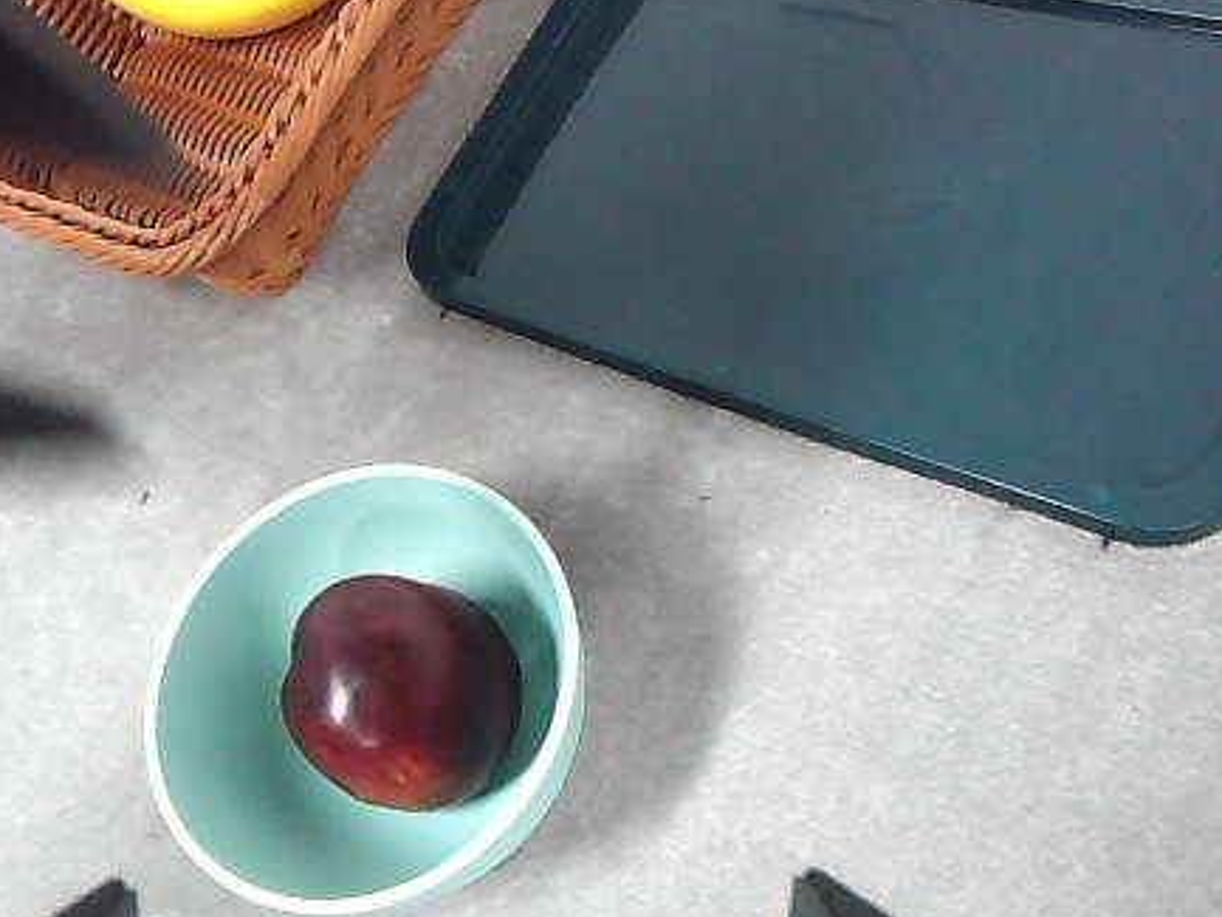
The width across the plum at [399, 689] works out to 6 centimeters.
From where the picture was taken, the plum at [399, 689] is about 31 centimeters away.
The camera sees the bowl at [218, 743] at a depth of 35 centimeters.
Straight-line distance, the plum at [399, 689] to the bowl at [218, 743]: 7 centimeters.
